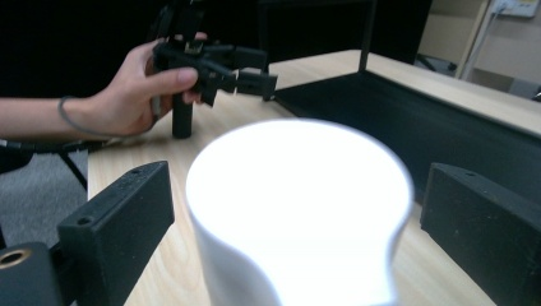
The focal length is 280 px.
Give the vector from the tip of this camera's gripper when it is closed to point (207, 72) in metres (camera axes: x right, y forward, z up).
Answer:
(-0.088, 0.238, 0.112)

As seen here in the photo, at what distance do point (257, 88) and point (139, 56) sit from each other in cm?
15.9

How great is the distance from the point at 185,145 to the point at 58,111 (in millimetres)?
174

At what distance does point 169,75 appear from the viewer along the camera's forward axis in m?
0.33

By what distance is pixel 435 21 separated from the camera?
4.792 ft

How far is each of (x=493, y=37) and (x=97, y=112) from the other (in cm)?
156.8

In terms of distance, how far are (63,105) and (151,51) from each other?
0.477 feet

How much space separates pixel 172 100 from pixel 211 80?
76mm

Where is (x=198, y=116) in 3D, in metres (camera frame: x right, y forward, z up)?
(-0.127, 0.494, 0.067)

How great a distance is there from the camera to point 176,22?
357 mm

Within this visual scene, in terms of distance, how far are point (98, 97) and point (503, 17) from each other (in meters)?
1.55

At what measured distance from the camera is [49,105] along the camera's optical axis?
38.1 centimetres

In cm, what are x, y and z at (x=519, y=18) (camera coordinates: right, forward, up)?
(102.5, 113.2, 55.7)

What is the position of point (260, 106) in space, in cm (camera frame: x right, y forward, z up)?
(-1.7, 53.4, 9.2)

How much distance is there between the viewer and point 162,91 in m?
0.34

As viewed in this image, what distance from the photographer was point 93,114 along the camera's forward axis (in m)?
0.37

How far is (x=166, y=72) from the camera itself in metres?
0.34

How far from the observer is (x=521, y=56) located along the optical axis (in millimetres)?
1159

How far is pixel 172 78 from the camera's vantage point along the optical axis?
0.33 m
